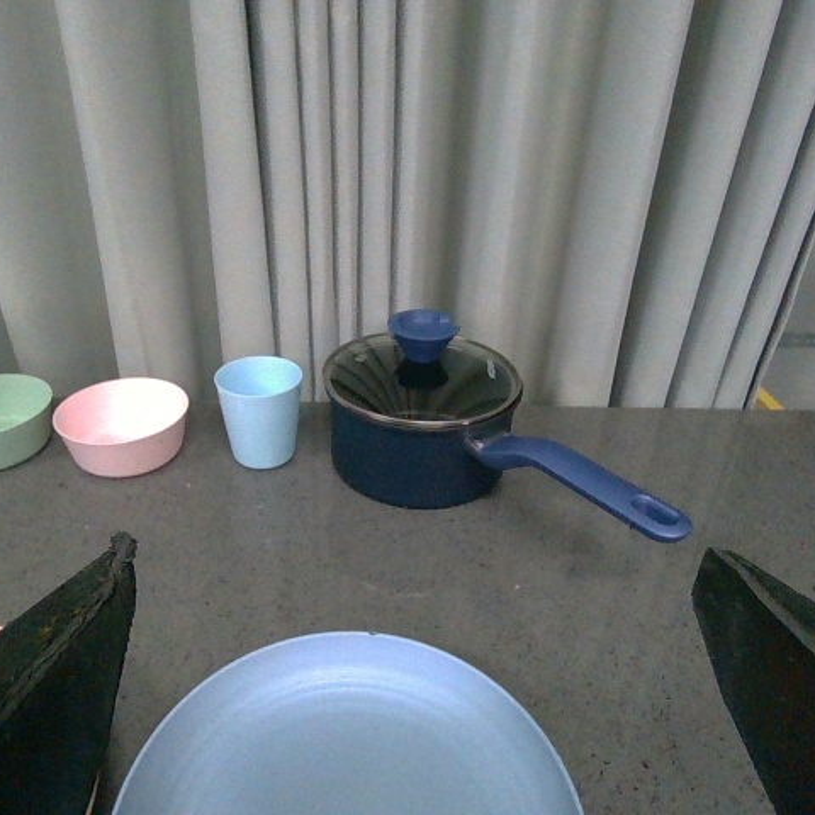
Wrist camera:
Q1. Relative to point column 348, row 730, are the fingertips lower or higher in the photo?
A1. higher

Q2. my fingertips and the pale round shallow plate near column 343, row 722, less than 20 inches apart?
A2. yes

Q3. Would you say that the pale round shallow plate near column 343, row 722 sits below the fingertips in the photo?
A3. yes

